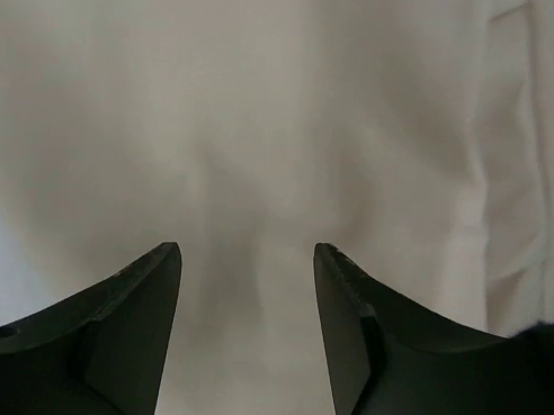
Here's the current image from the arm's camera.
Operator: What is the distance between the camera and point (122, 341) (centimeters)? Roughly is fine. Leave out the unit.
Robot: 9
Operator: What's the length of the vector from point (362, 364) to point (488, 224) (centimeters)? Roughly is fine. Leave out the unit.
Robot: 18
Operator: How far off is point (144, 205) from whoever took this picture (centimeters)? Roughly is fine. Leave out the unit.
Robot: 21
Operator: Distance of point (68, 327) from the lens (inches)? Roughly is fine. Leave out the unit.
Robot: 3
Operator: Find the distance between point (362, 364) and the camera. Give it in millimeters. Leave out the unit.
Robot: 81
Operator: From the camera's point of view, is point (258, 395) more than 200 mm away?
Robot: Yes.
